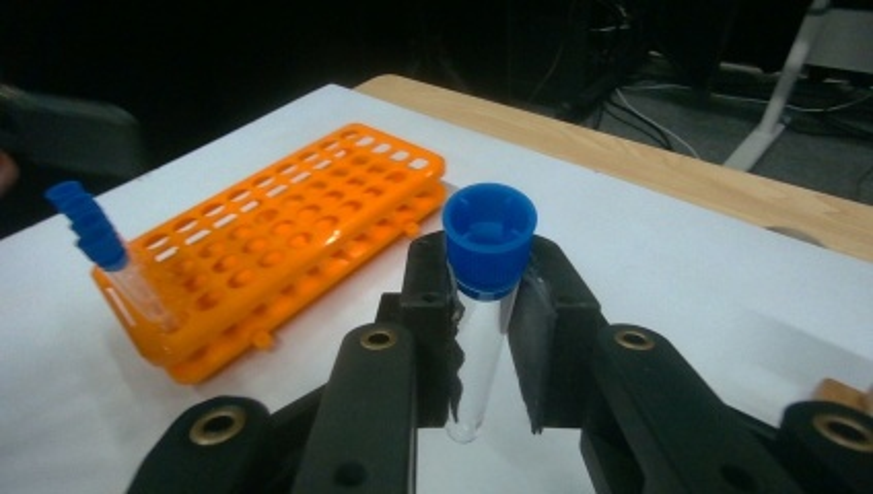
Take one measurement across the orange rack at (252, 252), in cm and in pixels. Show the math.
True span ≈ 23.5 cm
Opposite edges: (128, 333), (441, 162)
Span in pixels = √((441 − 128)² + (333 − 162)²) = 357 px
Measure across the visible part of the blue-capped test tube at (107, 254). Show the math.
True span ≈ 9.2 cm
Opposite edges: (60, 184), (153, 322)
Span in pixels = √((153 − 60)² + (322 − 184)²) = 166 px
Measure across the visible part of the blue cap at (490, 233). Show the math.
True span ≈ 1.8 cm
Opposite edges: (490, 184), (490, 297)
Span in pixels = 297 − 184 = 113 px
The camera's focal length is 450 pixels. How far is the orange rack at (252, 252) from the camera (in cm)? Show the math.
Distance = focal length × true span / span in pixels = 450 × 23.5 / 357 = 29.6 cm
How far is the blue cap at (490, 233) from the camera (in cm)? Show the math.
Distance = focal length × true span / span in pixels = 450 × 1.8 / 113 = 7.2 cm
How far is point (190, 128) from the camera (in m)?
1.027
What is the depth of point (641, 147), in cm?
45.5
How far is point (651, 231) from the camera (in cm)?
33.6
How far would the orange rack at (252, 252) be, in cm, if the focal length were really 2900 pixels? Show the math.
Distance = focal length × true span / span in pixels = 2900 × 23.5 / 357 = 190.9 cm
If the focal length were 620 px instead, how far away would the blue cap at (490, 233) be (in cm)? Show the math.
Distance = focal length × true span / span in pixels = 620 × 1.8 / 113 = 9.9 cm
